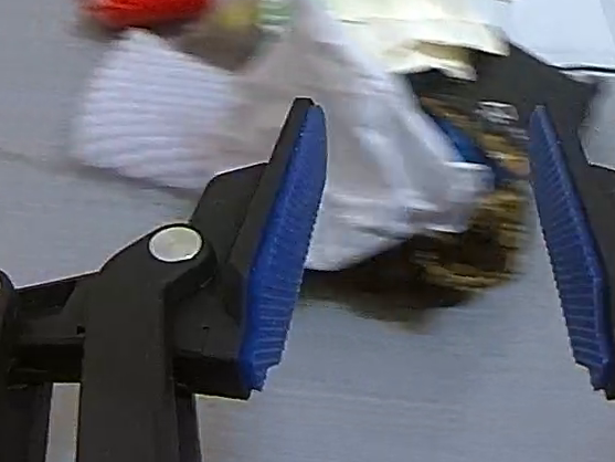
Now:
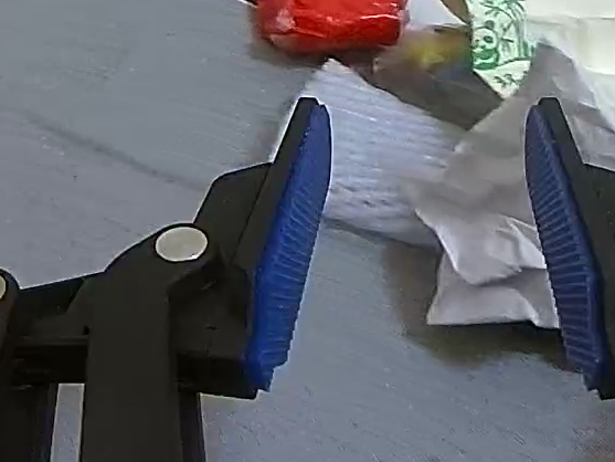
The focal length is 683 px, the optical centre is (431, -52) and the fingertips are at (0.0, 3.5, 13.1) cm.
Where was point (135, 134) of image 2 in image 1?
out of view
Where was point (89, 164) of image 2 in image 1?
out of view
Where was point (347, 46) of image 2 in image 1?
[158, 17]
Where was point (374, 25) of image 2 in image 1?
out of view
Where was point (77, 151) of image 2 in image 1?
out of view
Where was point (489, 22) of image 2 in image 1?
out of view
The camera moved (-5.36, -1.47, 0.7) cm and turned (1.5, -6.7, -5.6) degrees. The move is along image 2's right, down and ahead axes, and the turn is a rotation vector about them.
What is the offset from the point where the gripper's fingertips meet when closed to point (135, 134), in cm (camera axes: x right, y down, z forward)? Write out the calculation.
Match in image 1: out of view, so can't triangulate
Depth ≈ 23.9 cm
Right of the camera ≈ -11.4 cm
Down from the camera ≈ 7.2 cm
From the fingertips = (right, down, depth) − fingertips = (-11.4, 7.2, 23.9) − (0.0, 3.5, 13.1) = (-11.4, 3.7, 10.8) cm
Between the fingers? no
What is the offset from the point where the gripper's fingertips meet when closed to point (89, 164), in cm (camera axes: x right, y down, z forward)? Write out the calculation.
Match in image 1: out of view, so can't triangulate
Depth ≈ 21.9 cm
Right of the camera ≈ -12.5 cm
Down from the camera ≈ 7.9 cm
From the fingertips = (right, down, depth) − fingertips = (-12.5, 7.9, 21.9) − (0.0, 3.5, 13.1) = (-12.5, 4.4, 8.8) cm
Between the fingers? no
